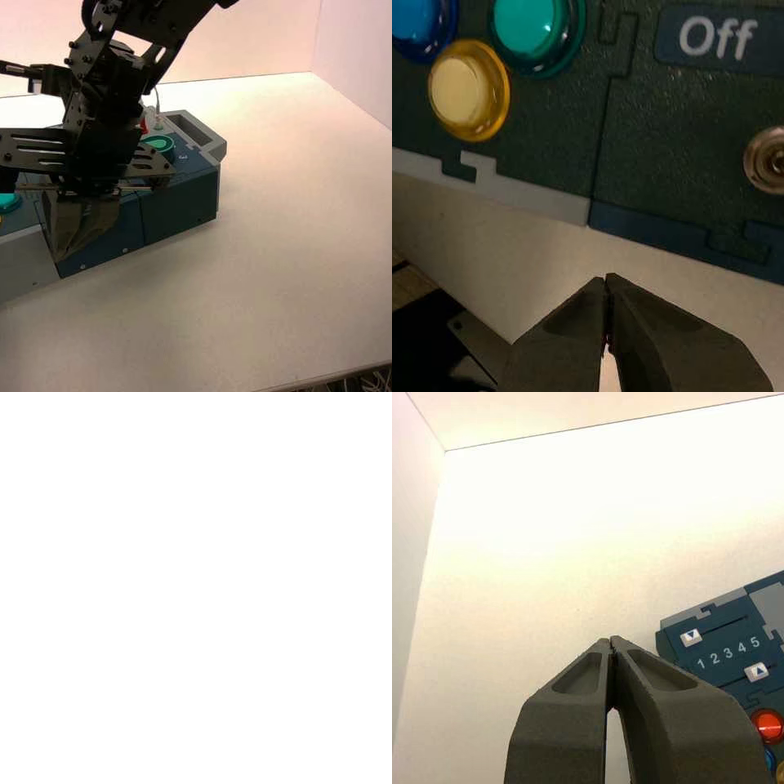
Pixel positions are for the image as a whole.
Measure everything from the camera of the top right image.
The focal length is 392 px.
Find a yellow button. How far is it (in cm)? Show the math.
Location: (467, 88)
Endpoints: (469, 38), (469, 141)
Size in the image = 141 - 38 = 103 px
Real size ≈ 3.3 cm
Depth = focal length · real size / size in the image = 392 · 3.3 / 103 = 12.6 cm
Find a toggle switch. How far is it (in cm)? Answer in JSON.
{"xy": [781, 165], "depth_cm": 9.1}
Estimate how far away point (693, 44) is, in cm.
9.8
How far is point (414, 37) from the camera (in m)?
0.129
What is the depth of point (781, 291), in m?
0.188
